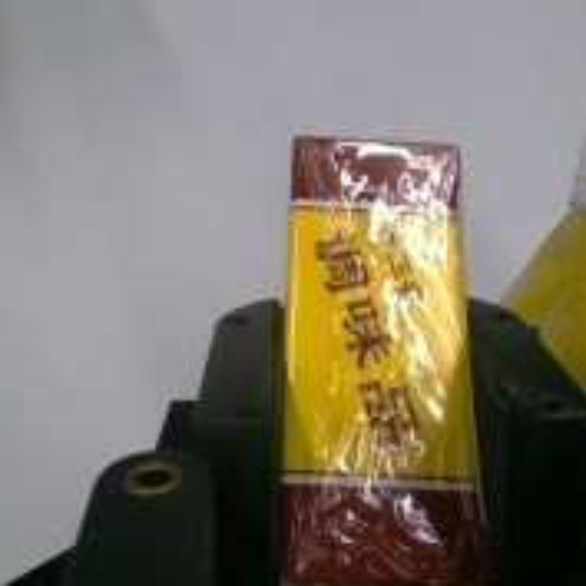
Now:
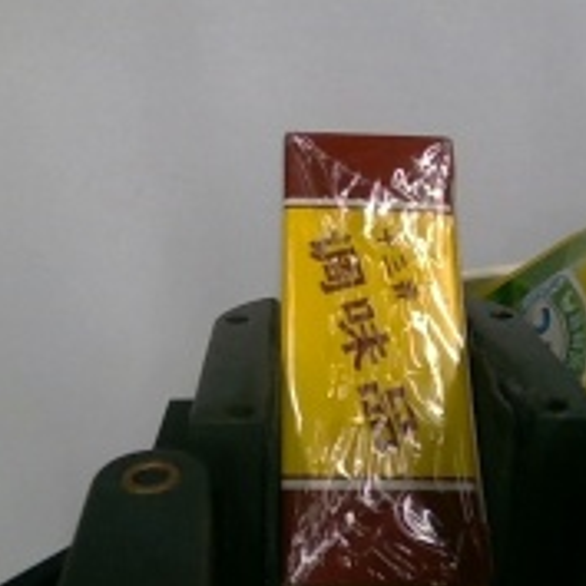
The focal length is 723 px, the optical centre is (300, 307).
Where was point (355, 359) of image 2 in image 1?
moved
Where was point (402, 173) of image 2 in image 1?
moved
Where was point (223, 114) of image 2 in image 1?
[183, 291]
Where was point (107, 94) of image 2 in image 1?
[89, 293]
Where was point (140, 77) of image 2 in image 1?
[113, 275]
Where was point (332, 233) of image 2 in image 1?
moved
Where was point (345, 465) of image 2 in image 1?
moved
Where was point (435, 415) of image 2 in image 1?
moved
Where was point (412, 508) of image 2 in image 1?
moved
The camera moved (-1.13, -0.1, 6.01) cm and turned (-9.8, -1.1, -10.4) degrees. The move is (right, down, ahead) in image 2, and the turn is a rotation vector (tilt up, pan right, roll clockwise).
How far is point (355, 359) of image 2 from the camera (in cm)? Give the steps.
Match in image 1: it moved, so can't triangulate
Estimated depth ≈ 9.1 cm
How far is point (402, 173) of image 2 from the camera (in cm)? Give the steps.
Match in image 1: it moved, so can't triangulate
Estimated depth ≈ 10.0 cm
